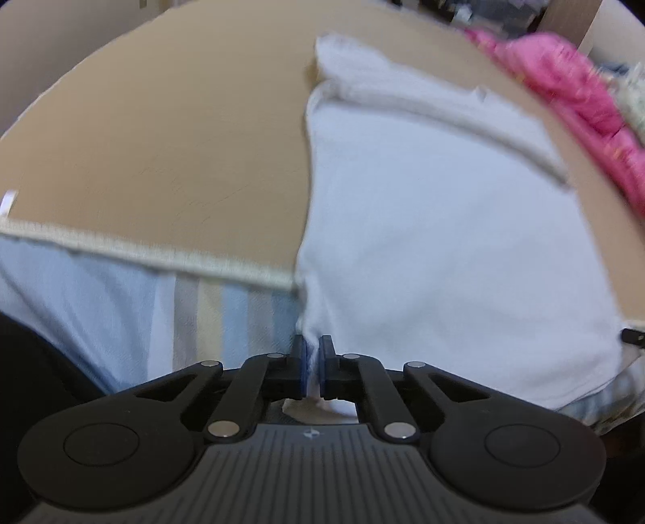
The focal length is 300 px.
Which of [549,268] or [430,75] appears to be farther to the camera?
[430,75]

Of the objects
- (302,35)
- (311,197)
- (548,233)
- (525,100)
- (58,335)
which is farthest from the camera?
(525,100)

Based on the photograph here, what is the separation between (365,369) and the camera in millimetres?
102

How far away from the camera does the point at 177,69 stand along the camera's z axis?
0.304 metres

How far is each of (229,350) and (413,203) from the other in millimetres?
183

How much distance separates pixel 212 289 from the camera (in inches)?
7.04

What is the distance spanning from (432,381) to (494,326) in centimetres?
15.7

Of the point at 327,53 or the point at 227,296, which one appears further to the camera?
the point at 327,53

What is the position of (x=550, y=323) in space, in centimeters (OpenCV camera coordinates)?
(22.9, 5.1, 22.0)

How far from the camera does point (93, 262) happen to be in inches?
6.67

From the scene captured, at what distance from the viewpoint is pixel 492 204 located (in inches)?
10.61

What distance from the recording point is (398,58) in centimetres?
45.8

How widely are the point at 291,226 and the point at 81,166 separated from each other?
20.9 centimetres

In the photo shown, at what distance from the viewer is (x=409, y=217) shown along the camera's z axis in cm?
23.1

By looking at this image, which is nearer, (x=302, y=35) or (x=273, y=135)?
(x=273, y=135)

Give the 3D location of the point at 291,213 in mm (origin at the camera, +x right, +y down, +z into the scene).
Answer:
(-15, -42, 217)

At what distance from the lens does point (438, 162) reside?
27.2cm

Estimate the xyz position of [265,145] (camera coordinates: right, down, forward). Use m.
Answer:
(-0.042, -0.111, 0.250)

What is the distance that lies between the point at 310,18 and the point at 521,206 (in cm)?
60.9

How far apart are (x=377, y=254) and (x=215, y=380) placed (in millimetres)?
148

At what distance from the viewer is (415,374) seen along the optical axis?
9.5 centimetres

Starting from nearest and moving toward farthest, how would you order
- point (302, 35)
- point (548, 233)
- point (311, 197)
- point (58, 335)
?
1. point (58, 335)
2. point (311, 197)
3. point (548, 233)
4. point (302, 35)

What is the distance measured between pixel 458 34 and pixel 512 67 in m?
0.384
